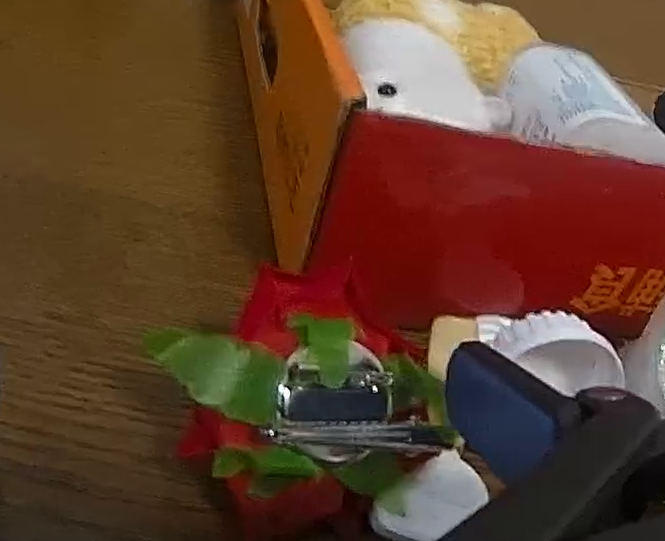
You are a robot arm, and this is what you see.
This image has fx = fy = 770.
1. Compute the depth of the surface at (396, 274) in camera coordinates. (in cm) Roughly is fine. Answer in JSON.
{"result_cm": 21}
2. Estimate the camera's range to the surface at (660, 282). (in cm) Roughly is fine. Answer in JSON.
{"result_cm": 23}
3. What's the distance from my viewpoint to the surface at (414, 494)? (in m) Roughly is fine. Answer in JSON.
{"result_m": 0.17}
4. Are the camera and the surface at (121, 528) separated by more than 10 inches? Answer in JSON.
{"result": false}
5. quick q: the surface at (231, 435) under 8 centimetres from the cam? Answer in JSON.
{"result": false}
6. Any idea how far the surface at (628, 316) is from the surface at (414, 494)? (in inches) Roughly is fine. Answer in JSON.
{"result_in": 4}
